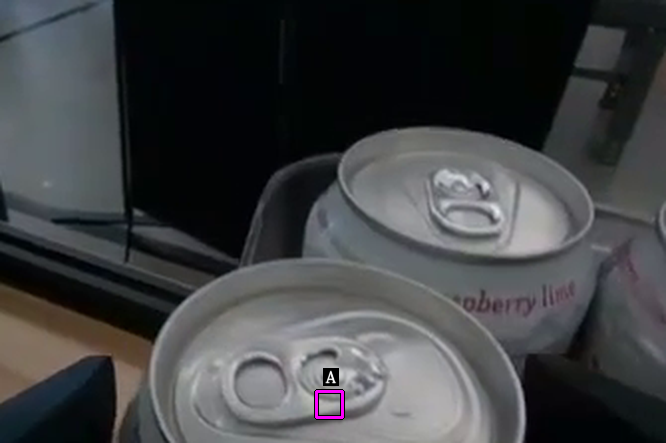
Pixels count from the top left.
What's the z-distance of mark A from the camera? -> 9 centimetres.
